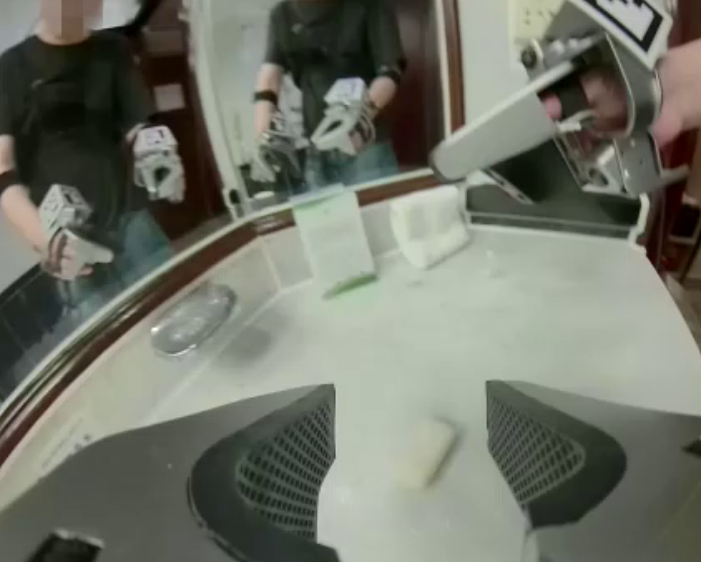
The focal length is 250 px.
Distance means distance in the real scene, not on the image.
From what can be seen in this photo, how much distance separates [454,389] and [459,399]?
1.2cm

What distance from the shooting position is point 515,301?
0.288 meters

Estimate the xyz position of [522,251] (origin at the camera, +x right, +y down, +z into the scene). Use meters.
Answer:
(0.297, -0.048, 0.367)

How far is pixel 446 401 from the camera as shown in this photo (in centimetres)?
21.8

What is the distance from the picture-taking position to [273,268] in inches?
16.19

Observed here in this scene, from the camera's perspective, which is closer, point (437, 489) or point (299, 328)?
point (437, 489)

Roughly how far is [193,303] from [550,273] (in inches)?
19.59

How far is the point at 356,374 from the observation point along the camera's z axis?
10.74 inches

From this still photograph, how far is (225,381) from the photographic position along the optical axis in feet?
0.999

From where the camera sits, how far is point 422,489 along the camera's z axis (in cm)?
16.2

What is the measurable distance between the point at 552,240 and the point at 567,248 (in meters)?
0.036

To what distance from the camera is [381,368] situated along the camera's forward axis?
27.1cm

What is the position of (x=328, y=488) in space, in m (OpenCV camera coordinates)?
(-0.026, 0.173, 0.183)

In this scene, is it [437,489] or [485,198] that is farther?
[485,198]

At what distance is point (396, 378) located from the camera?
0.255 m

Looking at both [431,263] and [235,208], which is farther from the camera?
[235,208]

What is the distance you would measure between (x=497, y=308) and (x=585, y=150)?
22.2cm

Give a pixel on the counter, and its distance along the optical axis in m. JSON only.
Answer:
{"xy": [547, 321], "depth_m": 0.246}
